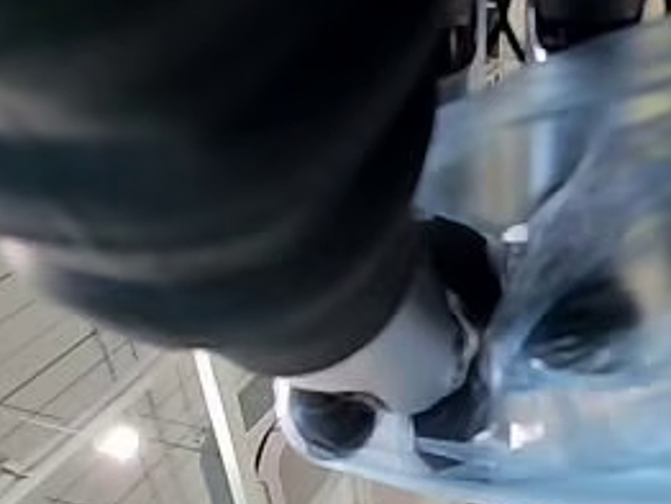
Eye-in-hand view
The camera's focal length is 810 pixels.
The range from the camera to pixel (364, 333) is 0.077 meters.
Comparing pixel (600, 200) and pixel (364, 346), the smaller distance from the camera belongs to pixel (364, 346).
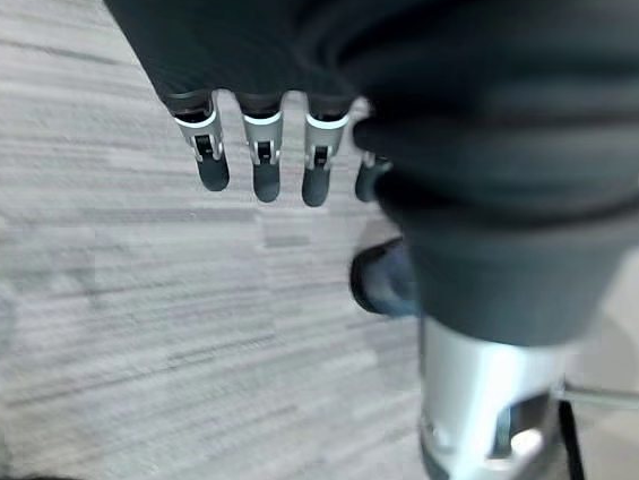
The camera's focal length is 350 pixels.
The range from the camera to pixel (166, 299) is 0.563 meters.
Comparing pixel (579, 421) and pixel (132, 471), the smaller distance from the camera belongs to pixel (132, 471).
